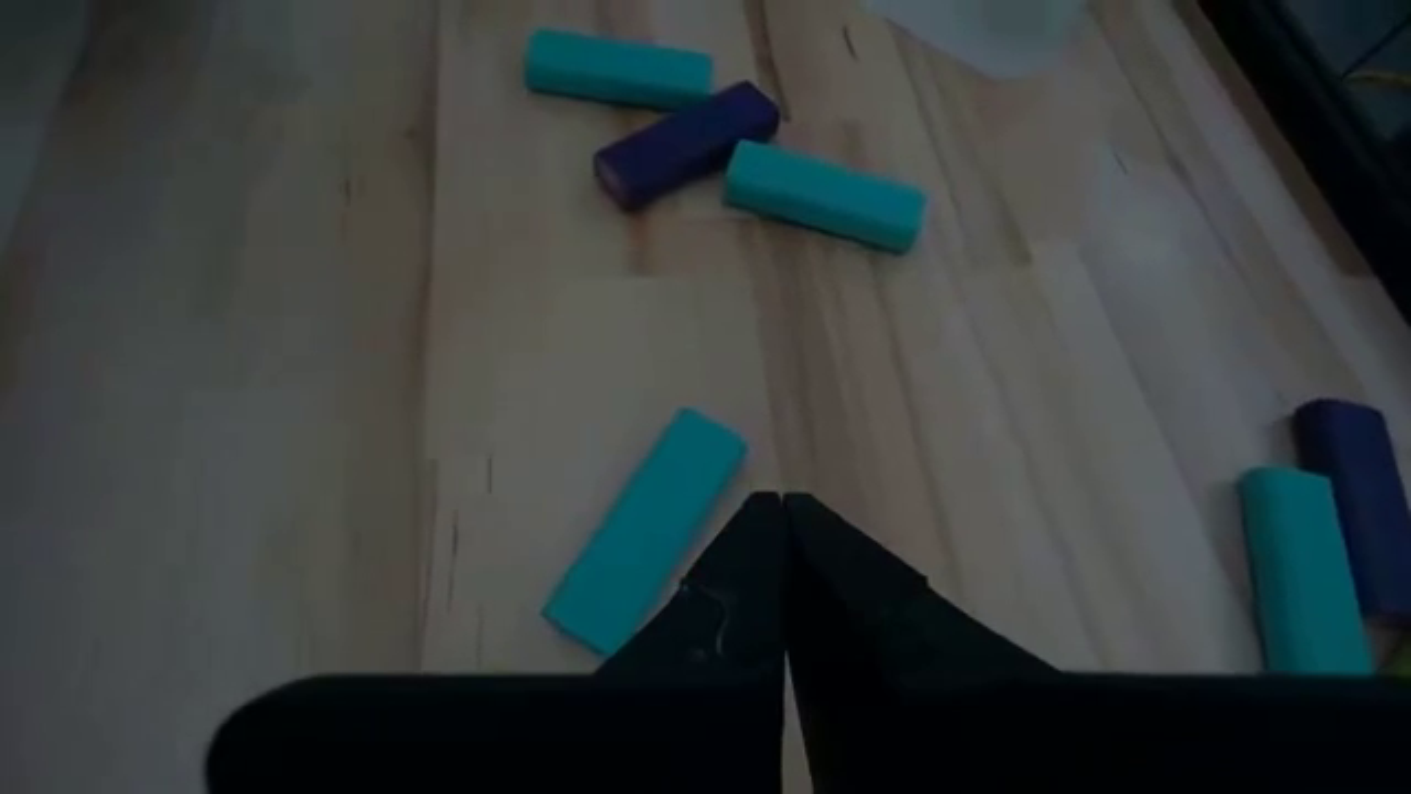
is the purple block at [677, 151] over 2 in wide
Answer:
no
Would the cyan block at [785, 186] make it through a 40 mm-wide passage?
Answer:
yes
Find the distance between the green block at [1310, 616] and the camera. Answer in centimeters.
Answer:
~21.4 cm
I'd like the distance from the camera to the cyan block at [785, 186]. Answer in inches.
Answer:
~10.6 in
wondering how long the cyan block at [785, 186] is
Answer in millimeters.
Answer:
~76 mm
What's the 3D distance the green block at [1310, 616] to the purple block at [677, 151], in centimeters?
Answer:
~25.9 cm
